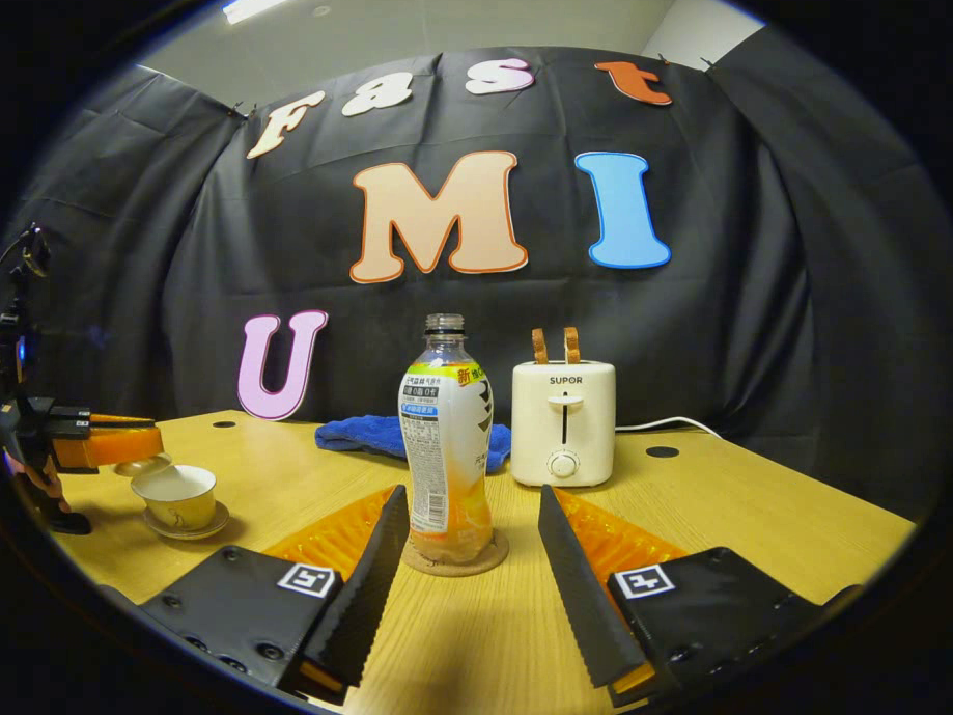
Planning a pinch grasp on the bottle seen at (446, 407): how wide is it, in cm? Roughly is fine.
5
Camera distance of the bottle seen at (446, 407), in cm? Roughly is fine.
19
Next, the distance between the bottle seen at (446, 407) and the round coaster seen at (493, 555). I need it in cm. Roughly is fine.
16
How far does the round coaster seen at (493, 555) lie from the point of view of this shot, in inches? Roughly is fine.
9
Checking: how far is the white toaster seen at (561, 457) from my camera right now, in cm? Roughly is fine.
34
